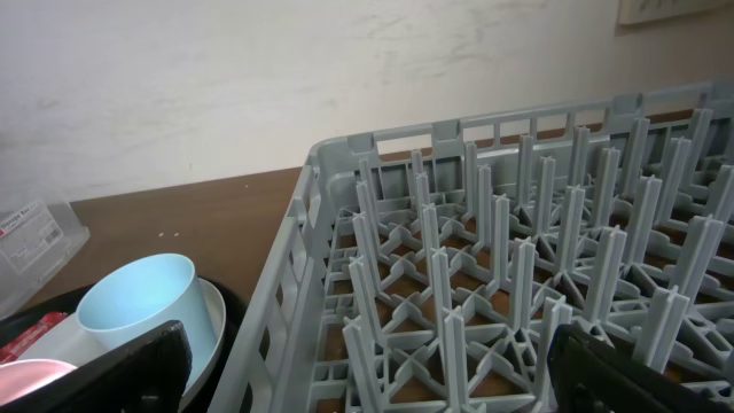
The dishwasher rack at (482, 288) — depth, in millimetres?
306mm
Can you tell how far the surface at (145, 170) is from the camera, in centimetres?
66.1cm
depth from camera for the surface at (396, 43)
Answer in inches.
21.5in
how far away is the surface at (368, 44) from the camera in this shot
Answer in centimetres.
54.9cm
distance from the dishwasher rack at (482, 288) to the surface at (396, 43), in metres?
0.394m
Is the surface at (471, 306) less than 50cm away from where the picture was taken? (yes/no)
Yes
